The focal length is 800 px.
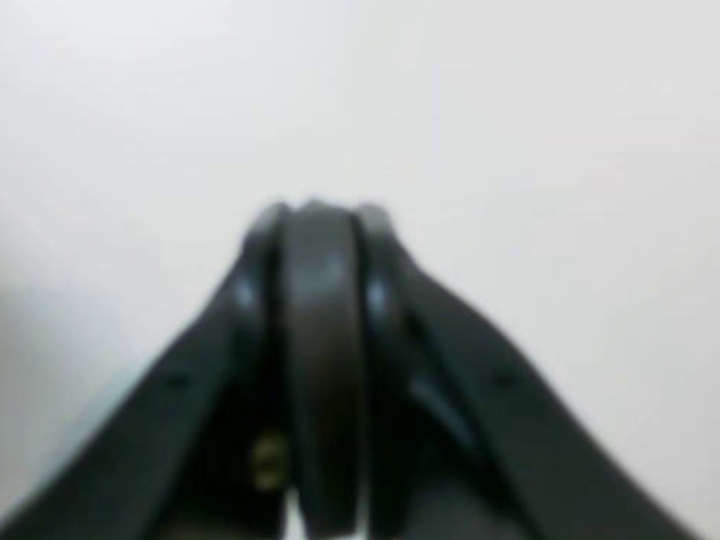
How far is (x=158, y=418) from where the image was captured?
77 mm

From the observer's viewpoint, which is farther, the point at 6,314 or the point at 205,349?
the point at 6,314

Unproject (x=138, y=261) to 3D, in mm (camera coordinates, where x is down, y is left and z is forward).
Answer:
(-1, 43, 155)

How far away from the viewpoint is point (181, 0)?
160 millimetres

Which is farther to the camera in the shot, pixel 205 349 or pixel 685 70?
pixel 685 70

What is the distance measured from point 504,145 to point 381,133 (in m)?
0.02

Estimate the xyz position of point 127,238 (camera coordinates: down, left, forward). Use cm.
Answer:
(-0.6, 4.5, 15.5)

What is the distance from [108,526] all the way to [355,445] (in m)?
0.03

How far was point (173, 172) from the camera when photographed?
0.16 metres

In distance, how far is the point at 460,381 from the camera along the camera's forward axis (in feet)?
0.27

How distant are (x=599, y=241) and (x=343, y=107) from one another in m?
0.06

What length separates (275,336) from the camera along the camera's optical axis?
0.09 m

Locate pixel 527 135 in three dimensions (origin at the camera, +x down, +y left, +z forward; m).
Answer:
(-0.026, -0.033, 0.161)

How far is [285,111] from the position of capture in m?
0.16

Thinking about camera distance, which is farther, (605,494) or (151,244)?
(151,244)

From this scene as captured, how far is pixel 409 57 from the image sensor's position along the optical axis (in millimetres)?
161

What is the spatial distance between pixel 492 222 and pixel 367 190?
0.03m

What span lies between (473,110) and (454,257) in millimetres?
29

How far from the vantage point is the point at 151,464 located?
0.231 feet

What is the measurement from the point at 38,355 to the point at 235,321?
0.08 metres

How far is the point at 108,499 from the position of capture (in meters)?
0.07
